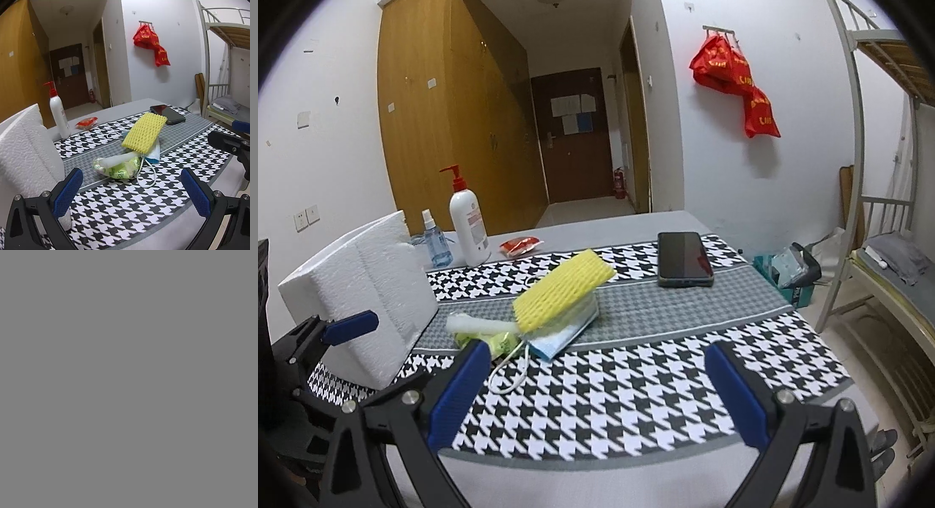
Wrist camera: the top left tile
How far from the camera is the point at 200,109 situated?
6.135ft

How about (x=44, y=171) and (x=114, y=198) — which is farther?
(x=114, y=198)

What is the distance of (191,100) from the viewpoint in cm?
194.8

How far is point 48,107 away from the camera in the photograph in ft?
6.515

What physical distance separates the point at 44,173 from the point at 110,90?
2109mm

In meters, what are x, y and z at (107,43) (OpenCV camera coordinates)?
(-0.300, -1.330, 1.600)

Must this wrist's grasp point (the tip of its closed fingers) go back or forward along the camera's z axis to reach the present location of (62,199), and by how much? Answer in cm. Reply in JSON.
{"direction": "back", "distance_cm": 6.2}

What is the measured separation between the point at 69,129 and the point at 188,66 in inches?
80.89

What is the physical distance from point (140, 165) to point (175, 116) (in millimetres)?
253

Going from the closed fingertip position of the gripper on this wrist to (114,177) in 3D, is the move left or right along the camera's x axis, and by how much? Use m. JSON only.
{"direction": "left", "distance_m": 0.027}

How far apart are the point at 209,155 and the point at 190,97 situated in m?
2.043

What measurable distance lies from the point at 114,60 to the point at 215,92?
162.2 centimetres

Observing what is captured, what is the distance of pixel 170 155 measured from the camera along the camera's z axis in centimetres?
24.6

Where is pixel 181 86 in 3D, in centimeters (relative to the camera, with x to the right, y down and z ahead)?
(91.7, -66.0, 171.6)

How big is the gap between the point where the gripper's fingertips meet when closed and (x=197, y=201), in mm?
81

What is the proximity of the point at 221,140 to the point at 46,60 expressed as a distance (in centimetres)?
345.2

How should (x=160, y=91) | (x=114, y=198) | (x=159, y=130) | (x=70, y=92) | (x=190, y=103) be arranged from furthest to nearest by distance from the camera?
(x=70, y=92)
(x=190, y=103)
(x=160, y=91)
(x=159, y=130)
(x=114, y=198)

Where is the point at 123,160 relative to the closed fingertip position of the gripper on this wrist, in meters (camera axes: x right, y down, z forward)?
(-0.010, 0.020, 0.080)

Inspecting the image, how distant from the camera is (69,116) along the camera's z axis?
2.926 m

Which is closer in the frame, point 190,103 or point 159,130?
point 159,130

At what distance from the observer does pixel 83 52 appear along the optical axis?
10.019 feet

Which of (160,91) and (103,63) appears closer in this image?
(160,91)

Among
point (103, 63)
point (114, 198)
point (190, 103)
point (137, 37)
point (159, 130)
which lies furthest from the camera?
point (103, 63)

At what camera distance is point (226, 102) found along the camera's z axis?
3.530 ft

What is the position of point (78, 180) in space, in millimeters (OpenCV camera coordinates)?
(-44, 50, 96)

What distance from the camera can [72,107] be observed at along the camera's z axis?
3.603 meters

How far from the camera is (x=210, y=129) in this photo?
0.311 meters
